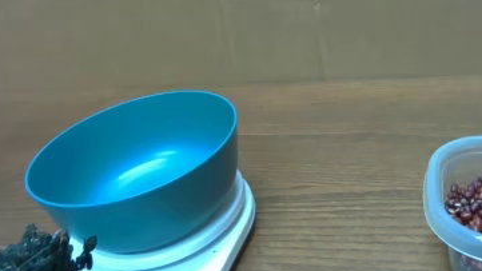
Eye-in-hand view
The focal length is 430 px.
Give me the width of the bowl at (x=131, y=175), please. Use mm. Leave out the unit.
138

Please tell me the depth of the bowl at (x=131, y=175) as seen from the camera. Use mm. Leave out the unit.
411

